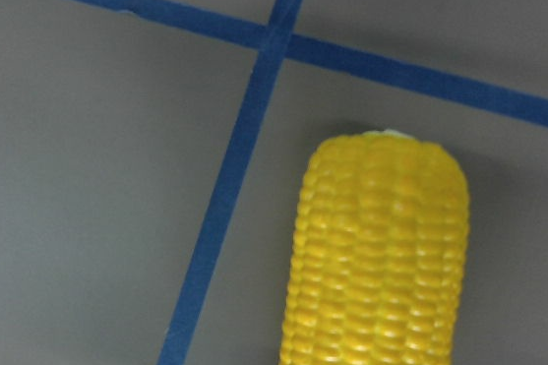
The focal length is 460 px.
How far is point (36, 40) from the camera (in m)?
0.18
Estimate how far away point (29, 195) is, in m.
0.18
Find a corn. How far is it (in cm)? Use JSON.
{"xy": [381, 226], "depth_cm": 12.4}
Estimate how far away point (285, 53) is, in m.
0.17
